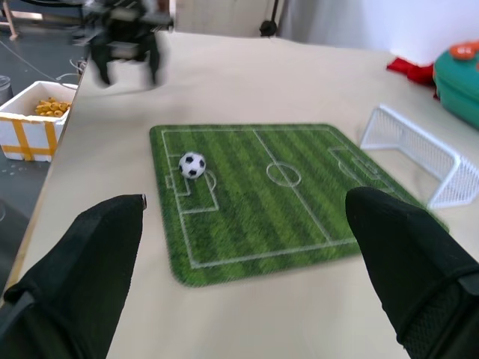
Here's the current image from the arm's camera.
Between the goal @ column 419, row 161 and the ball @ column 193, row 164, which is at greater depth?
The goal is more distant.
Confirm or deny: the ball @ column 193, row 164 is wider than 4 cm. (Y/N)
N.
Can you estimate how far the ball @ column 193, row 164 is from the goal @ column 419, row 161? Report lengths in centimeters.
I'd say 26.9 cm.
